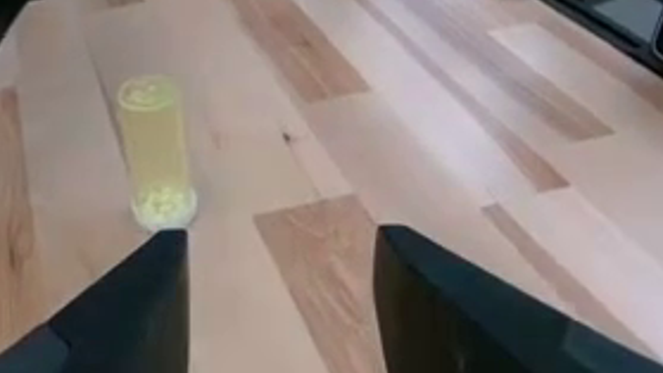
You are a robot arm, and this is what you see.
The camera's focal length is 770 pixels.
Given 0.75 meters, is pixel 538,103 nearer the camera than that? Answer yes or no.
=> Yes.
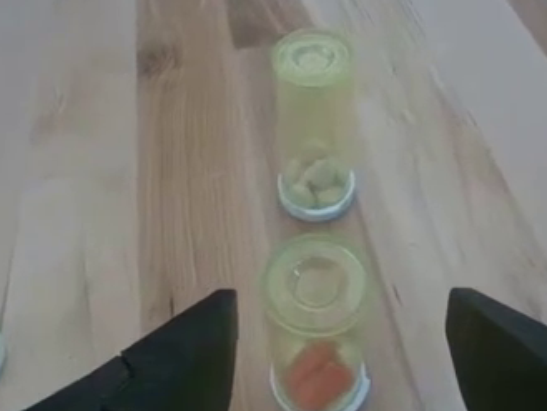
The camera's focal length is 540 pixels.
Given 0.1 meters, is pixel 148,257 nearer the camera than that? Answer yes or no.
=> No.
